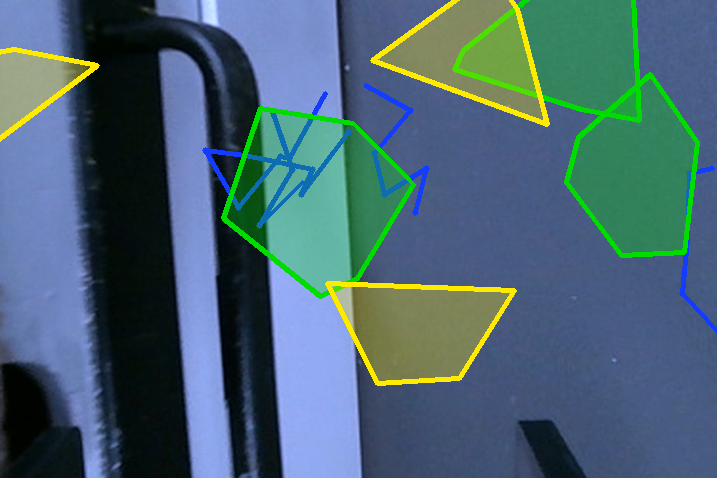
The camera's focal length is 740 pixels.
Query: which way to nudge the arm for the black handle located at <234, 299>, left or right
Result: Left
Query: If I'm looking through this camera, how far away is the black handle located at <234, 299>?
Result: 16.9 centimeters
